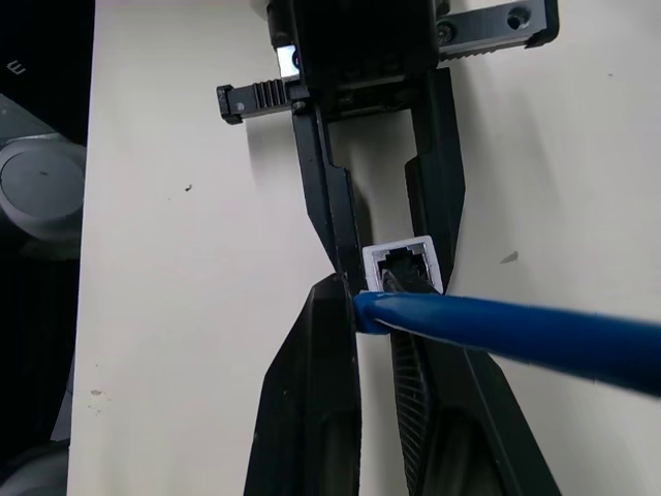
the surface at 106,305 vs the surface at 392,270 nearer camera	the surface at 392,270
camera-to-surface at 600,372 distance	4.0cm
camera-to-surface at 104,385 distance	15.7cm
the surface at 600,372 to the surface at 116,463 straight line	17.3cm
measured distance the surface at 192,401 to the surface at 104,385	3.6cm
the surface at 116,463 camera distance	15.5cm
distance from camera to the surface at 192,401	15.5cm
